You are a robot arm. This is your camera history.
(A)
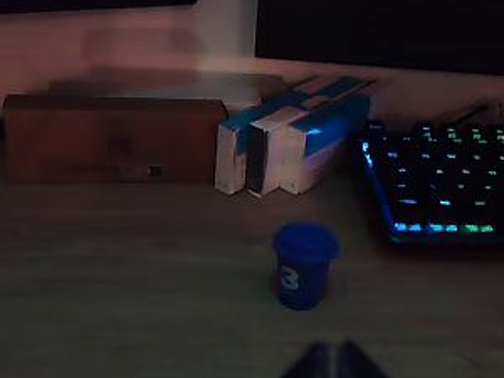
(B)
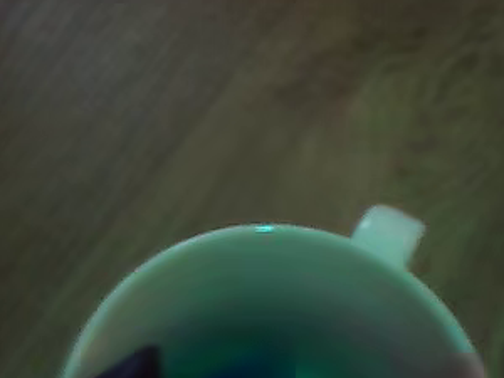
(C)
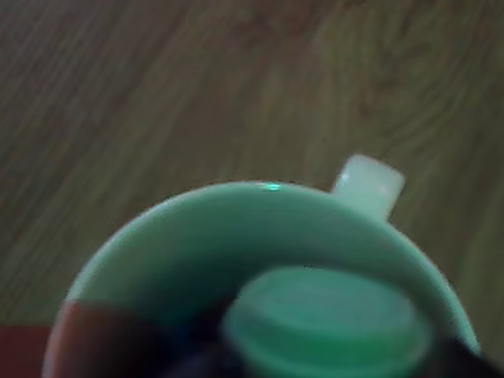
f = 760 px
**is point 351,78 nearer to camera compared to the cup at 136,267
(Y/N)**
N

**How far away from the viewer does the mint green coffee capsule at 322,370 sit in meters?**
0.122 metres

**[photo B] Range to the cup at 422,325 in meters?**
0.158 metres

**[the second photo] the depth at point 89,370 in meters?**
0.145 metres

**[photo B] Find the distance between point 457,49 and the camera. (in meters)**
0.308 metres

